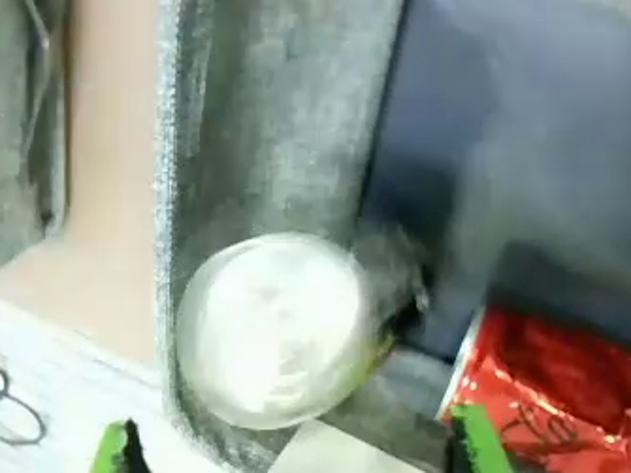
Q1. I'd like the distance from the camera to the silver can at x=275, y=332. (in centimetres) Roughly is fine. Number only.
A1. 23

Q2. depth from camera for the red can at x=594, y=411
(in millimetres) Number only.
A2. 228

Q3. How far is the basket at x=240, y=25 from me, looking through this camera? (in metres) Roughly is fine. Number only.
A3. 0.20

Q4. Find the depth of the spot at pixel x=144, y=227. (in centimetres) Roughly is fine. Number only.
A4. 34

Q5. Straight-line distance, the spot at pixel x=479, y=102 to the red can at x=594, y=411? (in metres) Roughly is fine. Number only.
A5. 0.12

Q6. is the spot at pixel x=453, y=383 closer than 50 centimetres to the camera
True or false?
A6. True.

